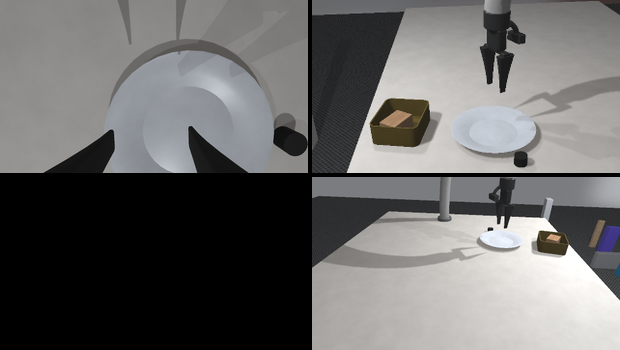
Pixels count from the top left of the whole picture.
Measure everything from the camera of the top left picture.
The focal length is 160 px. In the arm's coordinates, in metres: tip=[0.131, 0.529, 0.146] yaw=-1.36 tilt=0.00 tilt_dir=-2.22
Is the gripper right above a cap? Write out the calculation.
Cap: at (290, 140)
Going straight down, the gripper lands at: (156, 106)
Error right in the image ≈ 0.172 m
Error up in the image ≈ -0.047 m
Image right, in the arm's axes = (cos(yaw), sin(yaw)) = (cos(-1.36), sin(-1.36)) = (0.209, -0.978)
Image up, in the arm's axes = (-sin(yaw), cos(yaw)) = (0.978, 0.209)
Move = error right * image right + error up * image up = 0.172 * (0.209, -0.978) + (-0.047) * (0.978, 0.209) = (-0.010, -0.178) m
Target = tip + move = (0.131, 0.529) + (-0.010, -0.178) = (0.121, 0.351) m
Length of the move = sqrt((-0.010)^2 + (-0.178)^2) = 0.178 m
Lined up (within 0.02 m)? 0.178 >= 0.02, so no
